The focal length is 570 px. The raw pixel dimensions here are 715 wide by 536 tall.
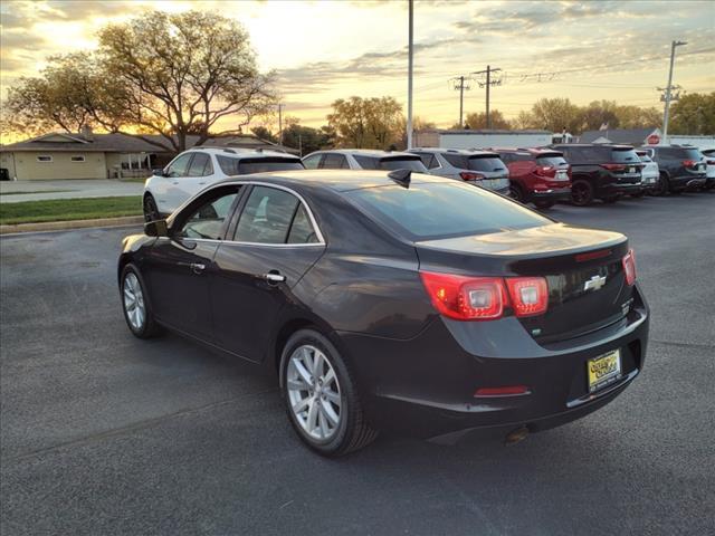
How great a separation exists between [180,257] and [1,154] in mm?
57359

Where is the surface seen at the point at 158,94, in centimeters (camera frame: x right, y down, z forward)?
(-1463, -1275, 4169)

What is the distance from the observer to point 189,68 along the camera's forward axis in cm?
4103

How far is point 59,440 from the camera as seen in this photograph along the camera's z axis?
3463mm

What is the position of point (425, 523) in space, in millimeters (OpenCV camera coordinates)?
(313, 1183, 2633)

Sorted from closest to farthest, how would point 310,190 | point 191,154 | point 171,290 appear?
point 310,190 < point 171,290 < point 191,154

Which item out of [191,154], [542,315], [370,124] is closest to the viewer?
[542,315]

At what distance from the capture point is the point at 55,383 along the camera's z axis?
4336 millimetres

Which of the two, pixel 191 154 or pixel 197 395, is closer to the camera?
pixel 197 395

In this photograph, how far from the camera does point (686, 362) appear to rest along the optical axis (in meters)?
4.56

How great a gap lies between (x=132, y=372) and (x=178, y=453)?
4.88 feet

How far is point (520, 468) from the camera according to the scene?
3.08 meters

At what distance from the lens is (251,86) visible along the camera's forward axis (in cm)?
4228

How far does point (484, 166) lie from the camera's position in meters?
13.9

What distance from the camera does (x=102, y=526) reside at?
8.69 ft

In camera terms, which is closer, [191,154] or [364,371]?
[364,371]

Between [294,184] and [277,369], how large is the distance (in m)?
1.18

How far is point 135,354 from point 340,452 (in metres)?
2.60

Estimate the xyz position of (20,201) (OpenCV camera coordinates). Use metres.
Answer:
(-11.97, -2.36, 20.19)

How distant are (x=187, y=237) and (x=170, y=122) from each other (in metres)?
42.7

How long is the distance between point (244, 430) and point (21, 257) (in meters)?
8.06

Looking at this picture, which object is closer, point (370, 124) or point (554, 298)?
point (554, 298)

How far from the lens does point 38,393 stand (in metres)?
4.16
